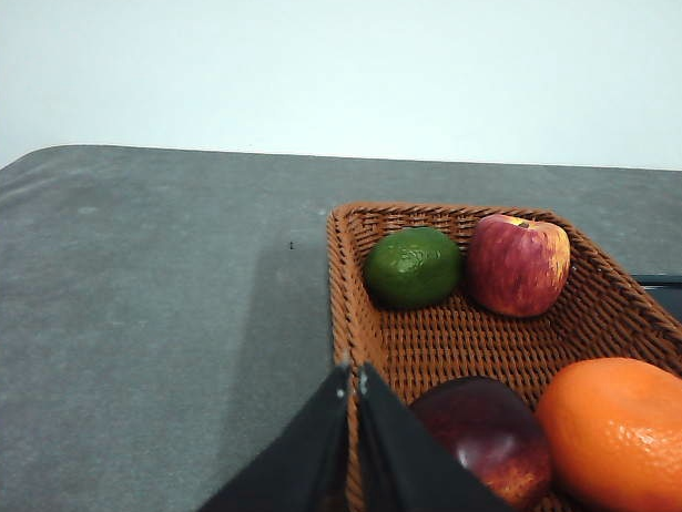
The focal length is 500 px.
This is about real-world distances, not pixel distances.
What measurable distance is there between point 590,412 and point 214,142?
0.628 metres

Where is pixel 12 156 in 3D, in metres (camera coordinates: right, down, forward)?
(-0.458, -0.139, 0.723)

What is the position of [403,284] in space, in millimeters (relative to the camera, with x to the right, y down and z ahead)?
(42, 19, 341)

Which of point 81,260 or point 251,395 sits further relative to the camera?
point 81,260

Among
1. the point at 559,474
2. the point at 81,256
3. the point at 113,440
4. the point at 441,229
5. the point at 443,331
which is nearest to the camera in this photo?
the point at 559,474

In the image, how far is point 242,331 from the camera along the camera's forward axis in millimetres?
359

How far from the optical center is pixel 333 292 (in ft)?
0.963

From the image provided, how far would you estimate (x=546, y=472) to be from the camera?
19.9cm

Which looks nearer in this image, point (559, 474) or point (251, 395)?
point (559, 474)

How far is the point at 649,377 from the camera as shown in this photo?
0.225 meters

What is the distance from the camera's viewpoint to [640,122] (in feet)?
2.412

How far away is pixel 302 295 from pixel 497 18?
49.1 cm

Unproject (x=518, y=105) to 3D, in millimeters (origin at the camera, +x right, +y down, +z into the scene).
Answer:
(254, -215, 716)

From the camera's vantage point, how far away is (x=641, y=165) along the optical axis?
2.521 feet

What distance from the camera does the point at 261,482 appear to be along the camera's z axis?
77 millimetres

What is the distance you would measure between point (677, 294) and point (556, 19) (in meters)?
0.420

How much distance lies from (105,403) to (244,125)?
498 millimetres

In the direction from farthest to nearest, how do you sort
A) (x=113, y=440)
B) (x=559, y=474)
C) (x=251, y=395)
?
1. (x=251, y=395)
2. (x=113, y=440)
3. (x=559, y=474)

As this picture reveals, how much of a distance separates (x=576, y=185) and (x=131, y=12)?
2.034 ft

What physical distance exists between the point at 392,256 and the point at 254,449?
5.92 inches

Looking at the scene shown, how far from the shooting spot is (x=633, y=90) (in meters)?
0.712

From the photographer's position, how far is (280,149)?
28.82 inches

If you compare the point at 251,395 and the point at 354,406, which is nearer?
the point at 354,406
